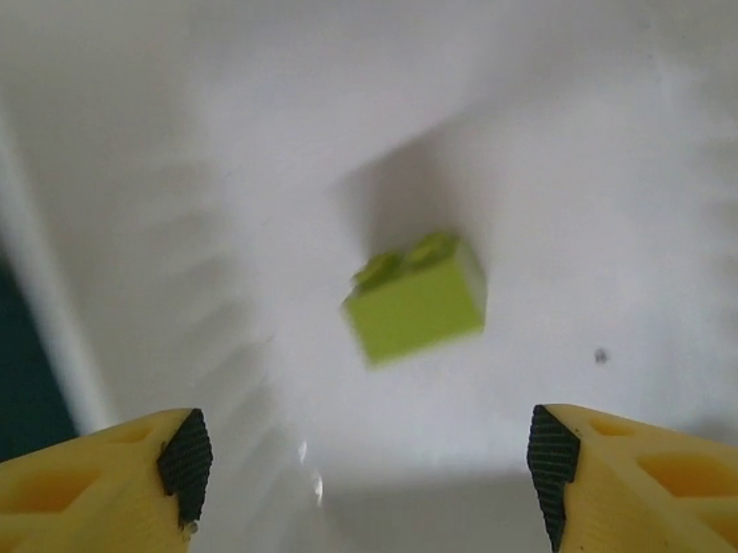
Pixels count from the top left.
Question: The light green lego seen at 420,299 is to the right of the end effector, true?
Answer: Yes

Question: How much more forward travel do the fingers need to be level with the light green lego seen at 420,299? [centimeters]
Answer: 3.8cm

